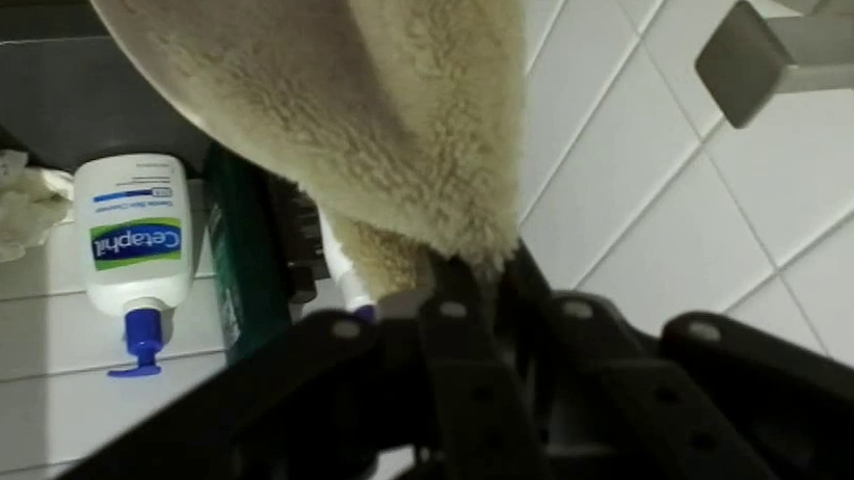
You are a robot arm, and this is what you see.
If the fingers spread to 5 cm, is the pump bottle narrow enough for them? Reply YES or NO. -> NO
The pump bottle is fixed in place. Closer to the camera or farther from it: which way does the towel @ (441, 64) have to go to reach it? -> Farther
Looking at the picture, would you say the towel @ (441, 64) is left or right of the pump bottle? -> Right
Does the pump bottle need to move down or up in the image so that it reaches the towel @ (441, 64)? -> Up
